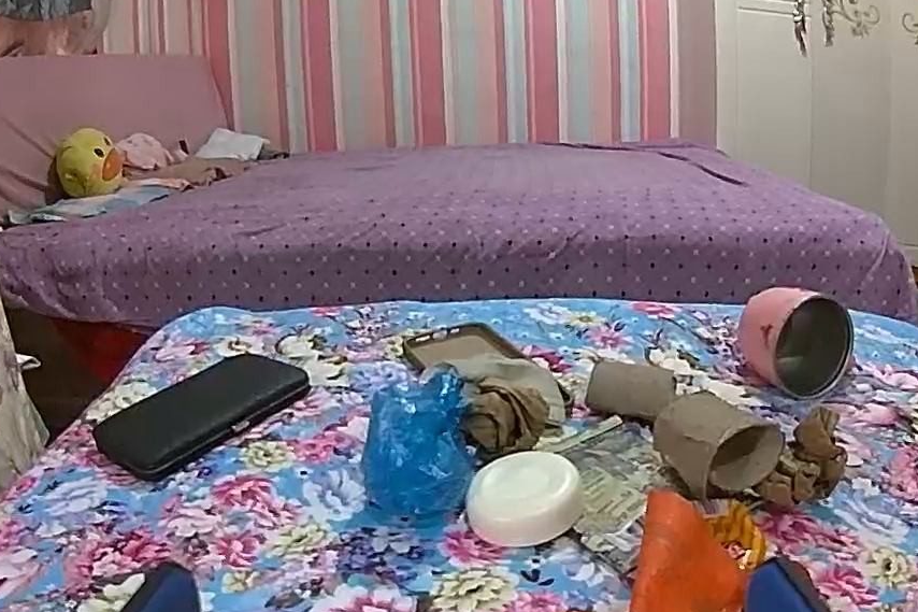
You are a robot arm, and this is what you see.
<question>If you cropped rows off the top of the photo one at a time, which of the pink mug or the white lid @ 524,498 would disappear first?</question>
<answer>The pink mug.</answer>
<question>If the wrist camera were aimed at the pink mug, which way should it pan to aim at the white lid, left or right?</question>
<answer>Left.</answer>
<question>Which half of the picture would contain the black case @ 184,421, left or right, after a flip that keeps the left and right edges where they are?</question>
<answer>Left.</answer>
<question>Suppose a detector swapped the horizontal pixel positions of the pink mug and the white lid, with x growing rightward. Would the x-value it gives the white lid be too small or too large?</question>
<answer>Too large.</answer>
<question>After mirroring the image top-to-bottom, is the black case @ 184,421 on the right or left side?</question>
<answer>Left.</answer>
